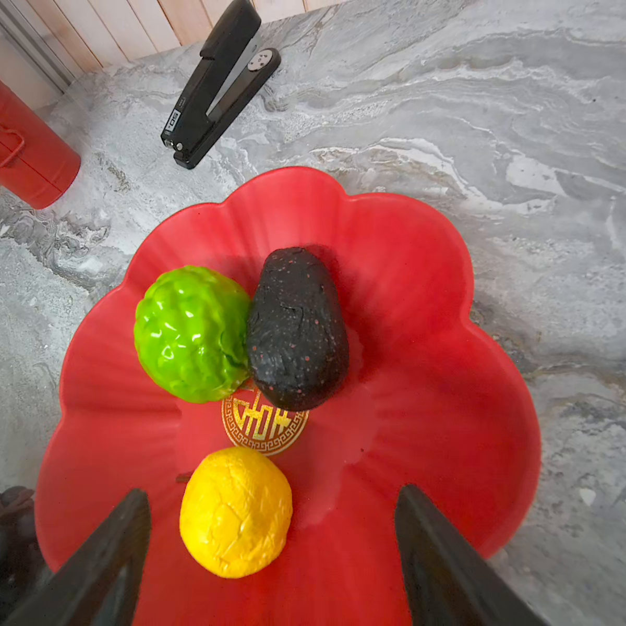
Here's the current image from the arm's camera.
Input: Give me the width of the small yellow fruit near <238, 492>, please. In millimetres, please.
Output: 50 mm
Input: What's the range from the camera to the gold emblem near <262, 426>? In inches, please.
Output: 8.3 in
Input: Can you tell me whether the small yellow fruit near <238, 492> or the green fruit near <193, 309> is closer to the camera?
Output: the small yellow fruit
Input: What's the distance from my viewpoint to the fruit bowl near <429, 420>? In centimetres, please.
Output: 16.2 cm
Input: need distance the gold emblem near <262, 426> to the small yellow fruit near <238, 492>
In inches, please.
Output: 2.4 in
